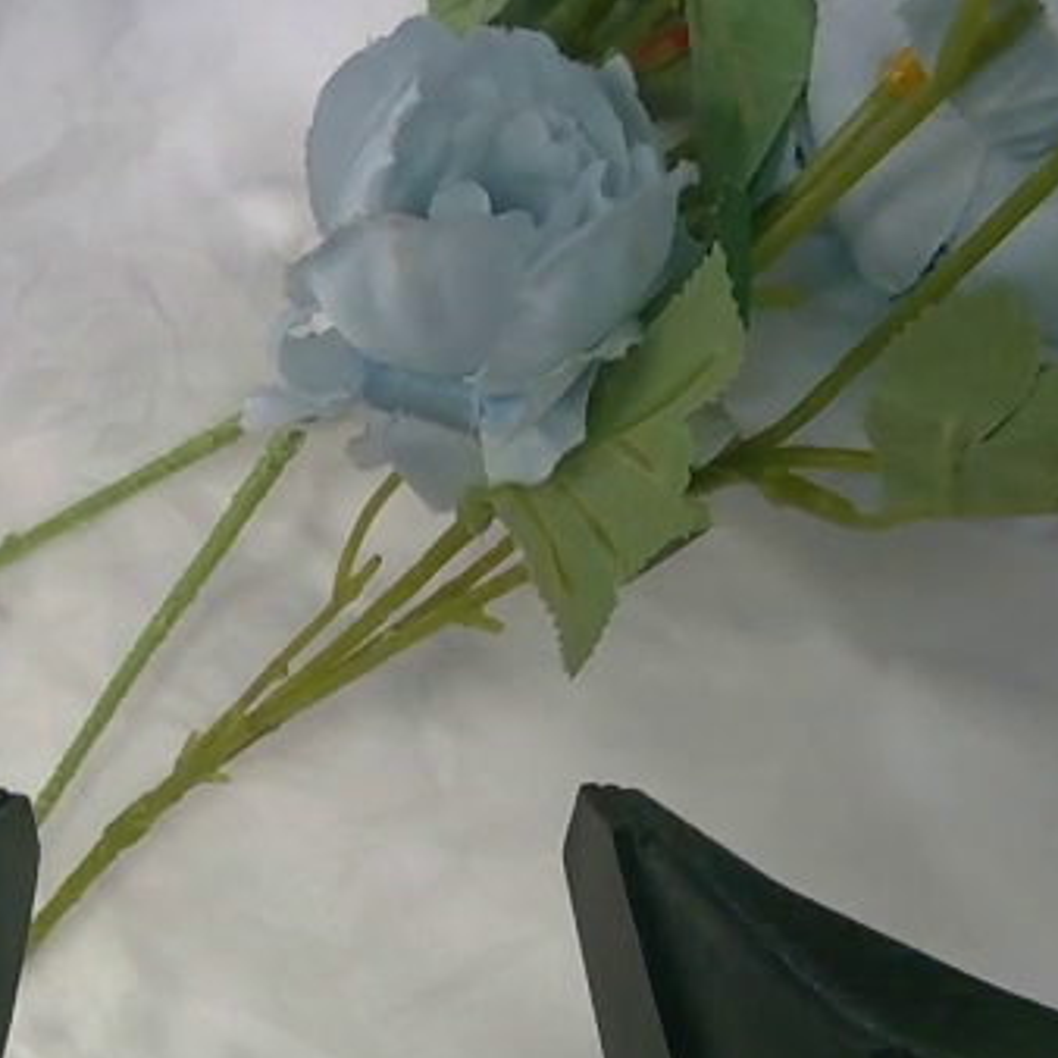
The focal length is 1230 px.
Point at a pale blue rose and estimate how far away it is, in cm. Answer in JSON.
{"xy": [496, 195], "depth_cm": 14.1}
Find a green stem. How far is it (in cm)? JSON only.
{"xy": [208, 442], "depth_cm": 28.0}
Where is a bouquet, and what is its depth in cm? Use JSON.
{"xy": [1022, 380], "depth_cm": 11.4}
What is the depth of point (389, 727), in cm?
26.6
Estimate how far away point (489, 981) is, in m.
0.27
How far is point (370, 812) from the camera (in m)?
0.28
